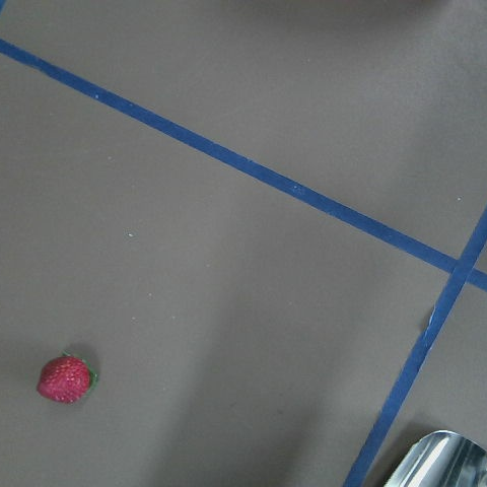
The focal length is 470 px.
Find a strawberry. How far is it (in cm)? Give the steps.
Position in the image: (67, 377)
Edge pixels: (48, 362), (80, 397)
Apparent size = √((80 - 48)² + (397 - 362)²) = 47 px
True size ≈ 3.2 cm
Depth = focal length · true size / apparent size = 470 · 3.2 / 47 = 32.0 cm
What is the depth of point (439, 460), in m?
0.29
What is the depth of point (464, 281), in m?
0.30
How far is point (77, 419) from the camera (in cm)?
32.9
